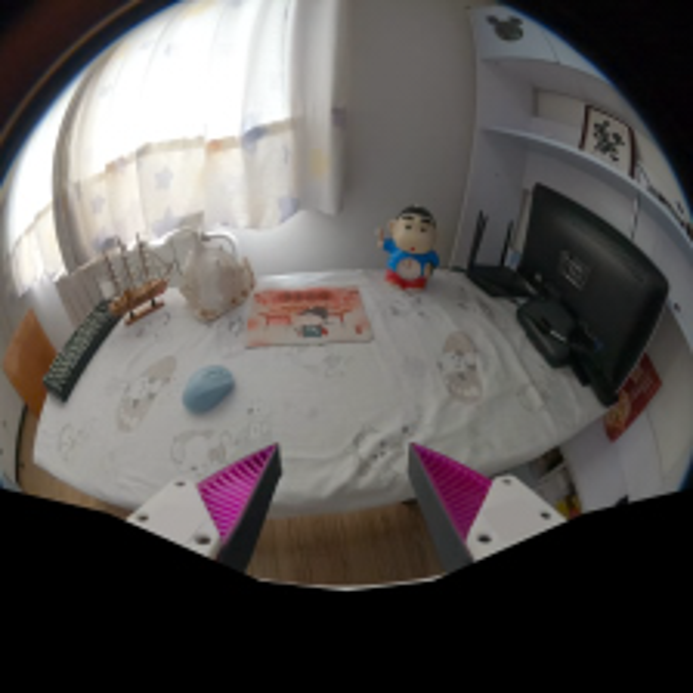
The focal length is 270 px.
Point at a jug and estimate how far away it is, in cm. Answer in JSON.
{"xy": [205, 273], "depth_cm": 51.3}
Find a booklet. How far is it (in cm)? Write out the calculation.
Pixel: (307, 314)
Edges: (247, 319), (368, 312)
Size in pixels = sqrt((368 - 247)^2 + (319 - 312)^2) = 121 px
Actual size: about 27.1 cm
Distance from the camera = focal length * actual size / size in pixels = 270 * 27.1 / 121 = 60.5 cm
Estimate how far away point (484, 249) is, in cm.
96.5
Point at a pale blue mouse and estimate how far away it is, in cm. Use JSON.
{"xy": [211, 391], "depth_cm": 39.6}
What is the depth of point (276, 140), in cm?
53.9
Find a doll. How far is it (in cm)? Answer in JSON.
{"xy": [413, 245], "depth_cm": 59.2}
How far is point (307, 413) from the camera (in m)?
0.416
